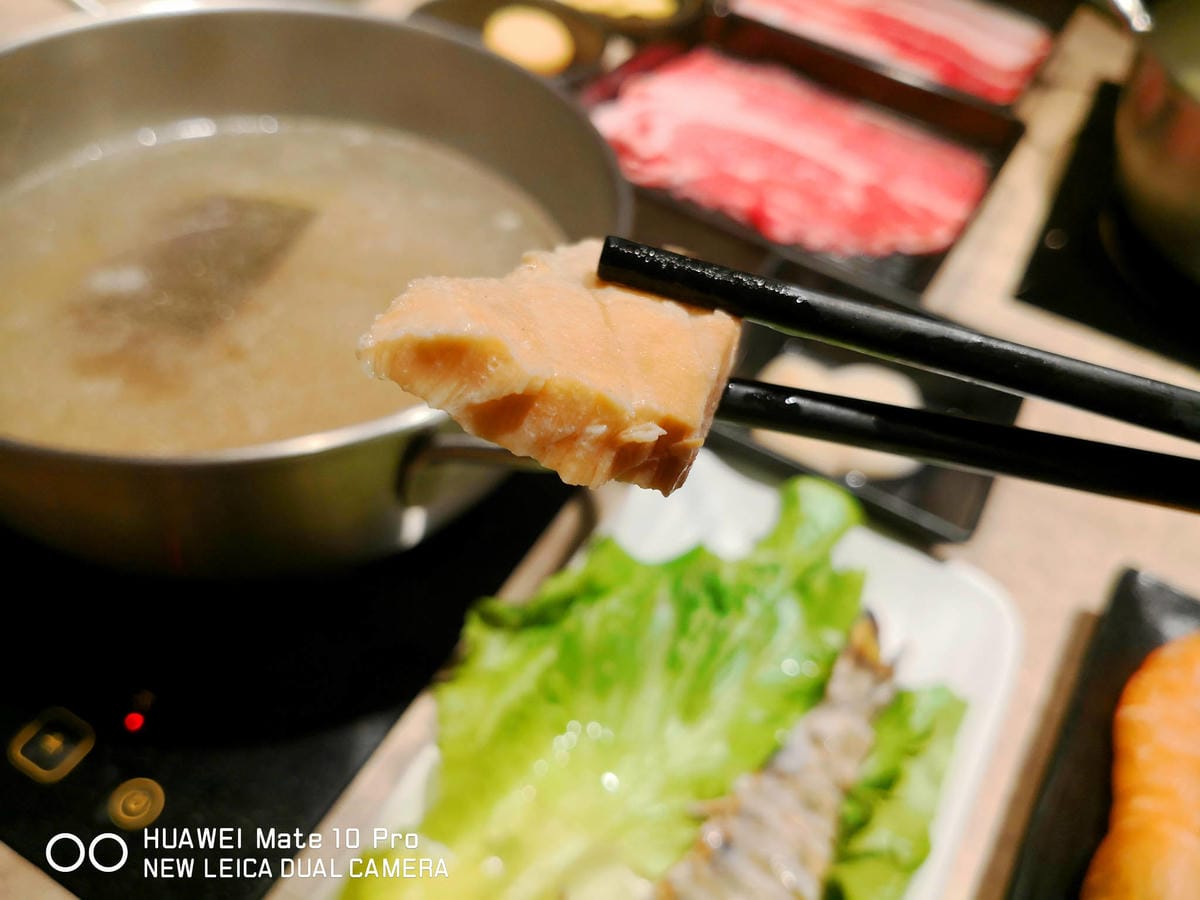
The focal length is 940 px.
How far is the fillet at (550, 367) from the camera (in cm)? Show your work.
Endpoints: (410, 285), (707, 437)
Actual size ≈ 5.3 cm
Size in the image = √((707 - 410)² + (437 - 285)²) = 334 px
Distance from the camera = focal length × actual size / size in the image = 940 × 5.3 / 334 = 14.9 cm
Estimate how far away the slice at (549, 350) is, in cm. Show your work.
Endpoints: (403, 291), (705, 442)
Actual size ≈ 5.4 cm
Size in the image = √((705 - 403)² + (442 - 291)²) = 338 px
Distance from the camera = focal length × actual size / size in the image = 940 × 5.4 / 338 = 15.0 cm
